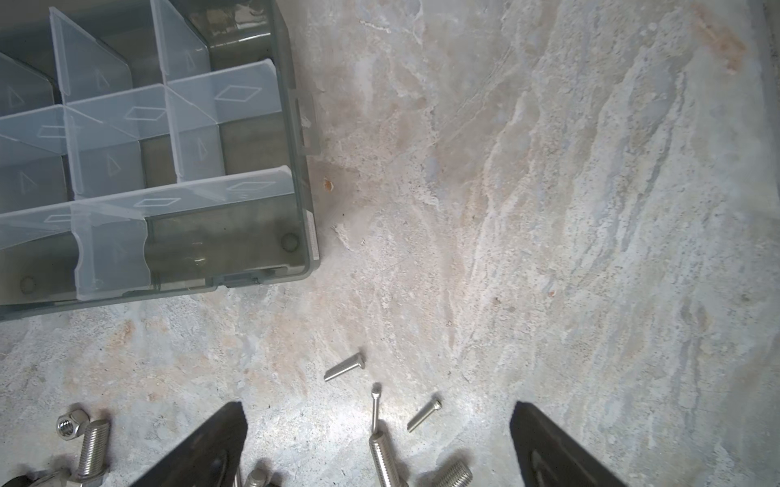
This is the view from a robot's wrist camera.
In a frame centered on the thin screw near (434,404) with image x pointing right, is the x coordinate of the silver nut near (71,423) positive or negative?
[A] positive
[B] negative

[B]

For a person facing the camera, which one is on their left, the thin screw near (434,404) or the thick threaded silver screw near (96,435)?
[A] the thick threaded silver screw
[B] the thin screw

[B]

